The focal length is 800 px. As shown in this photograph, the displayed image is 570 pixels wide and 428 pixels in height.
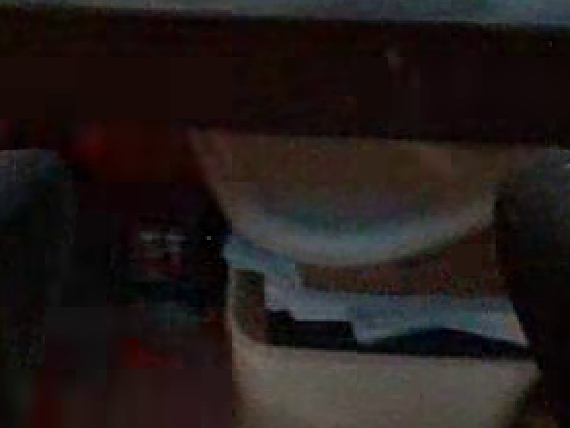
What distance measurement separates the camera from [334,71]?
0.290 m

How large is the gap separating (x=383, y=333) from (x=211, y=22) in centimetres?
51.3

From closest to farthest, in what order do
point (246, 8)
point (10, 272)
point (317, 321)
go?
point (10, 272)
point (246, 8)
point (317, 321)

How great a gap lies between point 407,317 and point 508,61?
468 millimetres

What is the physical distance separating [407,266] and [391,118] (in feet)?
1.512

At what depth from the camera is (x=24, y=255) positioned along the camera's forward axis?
80 mm

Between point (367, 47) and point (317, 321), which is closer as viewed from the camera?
point (367, 47)

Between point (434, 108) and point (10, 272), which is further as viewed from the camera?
point (434, 108)

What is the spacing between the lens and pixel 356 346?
75.3 cm

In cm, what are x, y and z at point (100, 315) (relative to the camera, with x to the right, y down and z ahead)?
(-21.0, 11.5, 90.6)

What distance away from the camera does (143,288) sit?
2.992 feet

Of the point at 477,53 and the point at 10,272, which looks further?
the point at 477,53

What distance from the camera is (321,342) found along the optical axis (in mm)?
752

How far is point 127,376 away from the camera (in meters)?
0.865

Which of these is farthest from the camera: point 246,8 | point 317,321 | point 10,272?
point 317,321

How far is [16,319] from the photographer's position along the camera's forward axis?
0.078 m

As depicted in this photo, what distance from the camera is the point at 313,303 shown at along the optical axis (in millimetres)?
726

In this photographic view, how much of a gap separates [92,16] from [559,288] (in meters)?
0.225

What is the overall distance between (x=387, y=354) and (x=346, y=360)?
3.8 cm

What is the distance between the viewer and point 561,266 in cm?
8.4

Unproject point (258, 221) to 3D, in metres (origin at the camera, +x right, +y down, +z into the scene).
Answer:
(-0.024, 0.006, 0.720)

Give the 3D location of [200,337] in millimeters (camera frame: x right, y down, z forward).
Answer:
(-97, 138, 911)

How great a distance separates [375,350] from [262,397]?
0.133 m
